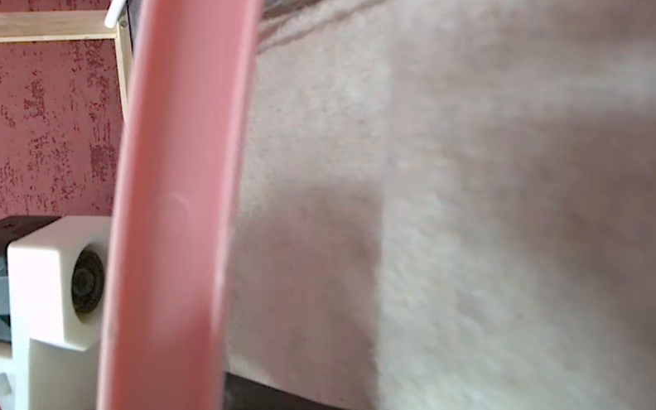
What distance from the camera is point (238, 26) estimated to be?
0.072 meters

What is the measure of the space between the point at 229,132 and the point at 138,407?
1.41 inches

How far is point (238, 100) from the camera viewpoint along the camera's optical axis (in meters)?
0.074

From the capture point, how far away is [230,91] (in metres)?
0.073

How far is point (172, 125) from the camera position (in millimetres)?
71

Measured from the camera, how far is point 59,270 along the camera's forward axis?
0.457 feet

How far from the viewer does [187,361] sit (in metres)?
0.074

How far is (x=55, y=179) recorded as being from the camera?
608mm

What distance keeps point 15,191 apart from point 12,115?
0.085 metres

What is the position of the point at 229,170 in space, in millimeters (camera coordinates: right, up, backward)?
(-13, 4, -75)

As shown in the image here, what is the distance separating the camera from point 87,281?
15.1 cm

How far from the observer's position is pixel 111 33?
563 mm

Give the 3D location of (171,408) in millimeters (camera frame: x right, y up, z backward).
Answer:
(-21, -25, -74)

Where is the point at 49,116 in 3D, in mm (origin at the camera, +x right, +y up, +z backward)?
(-325, 95, -597)
